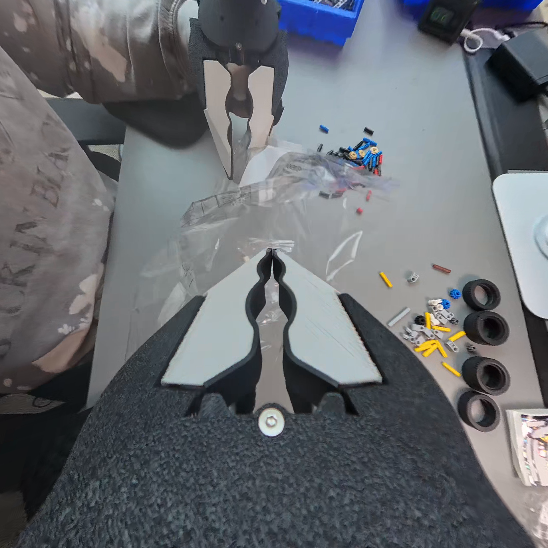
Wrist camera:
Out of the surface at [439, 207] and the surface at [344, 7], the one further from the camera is the surface at [344, 7].
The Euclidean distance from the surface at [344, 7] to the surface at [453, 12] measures 18.1 centimeters.
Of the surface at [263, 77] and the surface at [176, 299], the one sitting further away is the surface at [176, 299].
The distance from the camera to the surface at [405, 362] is 6.9 centimeters.
